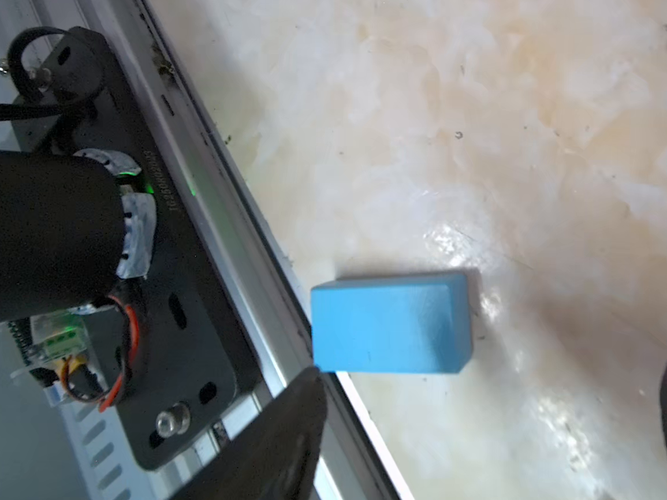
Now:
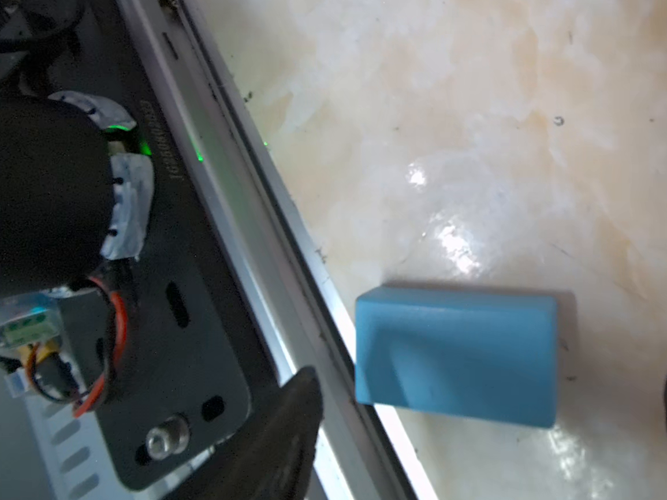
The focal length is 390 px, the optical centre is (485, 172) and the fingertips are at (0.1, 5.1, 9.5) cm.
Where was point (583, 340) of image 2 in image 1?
[487, 305]
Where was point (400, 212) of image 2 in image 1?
[346, 219]
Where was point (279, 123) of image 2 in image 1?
[252, 159]
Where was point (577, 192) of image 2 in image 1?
[476, 189]
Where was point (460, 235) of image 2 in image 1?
[392, 232]
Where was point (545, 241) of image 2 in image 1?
[454, 230]
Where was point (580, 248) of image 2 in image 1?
[481, 233]
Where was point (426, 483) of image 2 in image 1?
[380, 441]
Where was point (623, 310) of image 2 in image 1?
[515, 278]
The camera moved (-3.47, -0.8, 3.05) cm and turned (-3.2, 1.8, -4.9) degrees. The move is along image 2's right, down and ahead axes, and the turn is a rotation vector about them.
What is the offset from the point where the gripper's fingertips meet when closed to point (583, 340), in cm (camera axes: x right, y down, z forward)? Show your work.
Same point in image 1: (487, 305)
Lens distortion: small
Corrected for the turn = (487, 305) rotated by (3.2, -1.8, 4.9) degrees = (465, 280)
Shift in x = 465 − 583 = -118 px
Pixels from centre = 465 − 485 = -20 px
Depth = (focal length × move right − pixels from centre × move ahead) / shift = (390 × (-3.47) − (-20) × 3.05) / (-118) = (-1353.3 − (-61)) / (-118) = -1292.3 / (-118) = 11.0 cm
Right of the camera ≈ 2.7 cm
Down from the camera ≈ 4.4 cm
Offset = (right, down, depth) − fingertips = (2.7, 4.4, 11.0) − (0.1, 5.1, 9.5) = (2.6, -0.7, 1.5) cm
Is that point where the fingertips would close? no
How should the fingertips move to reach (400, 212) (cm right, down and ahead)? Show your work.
Same point in image 1: (346, 219)
Lens distortion: small
Corrected for the turn = (346, 219) rotated by (3.2, -1.8, 4.9) degrees = (330, 185)
Shift in x = 330 − 400 = -70 px
Pixels from centre = 330 − 485 = -155 px
Depth = (focal length × move right − pixels from centre × move ahead) / shift = (390 × (-3.47) − (-155) × 3.05) / (-70) = (-1353.3 − (-472.75)) / (-70) = -880.55 / (-70) = 12.6 cm
Right of the camera = (x − centre x) × depth / focal length = (400 − 485) × 12.6 / 390 = -2.7 cm
Down from the camera = (y − centre y) × depth / focal length = (212 − 172) × 12.6 / 390 = 1.3 cm
Offset = (right, down, depth) − fingertips = (-2.7, 1.3, 12.6) − (0.1, 5.1, 9.5) = (-2.8, -3.8, 3.1) cm
Is that point where the fingertips would close? no
